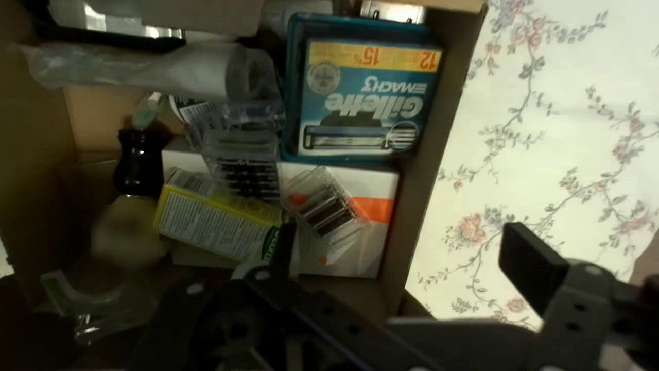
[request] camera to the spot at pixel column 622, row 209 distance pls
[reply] approximately 38.2 centimetres
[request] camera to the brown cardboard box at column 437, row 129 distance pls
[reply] approximately 25.7 centimetres
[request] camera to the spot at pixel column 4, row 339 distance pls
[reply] approximately 27.7 centimetres
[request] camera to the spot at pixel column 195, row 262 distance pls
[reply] approximately 33.3 centimetres
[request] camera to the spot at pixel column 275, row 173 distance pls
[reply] approximately 27.0 centimetres
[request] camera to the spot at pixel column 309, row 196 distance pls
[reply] approximately 32.5 centimetres
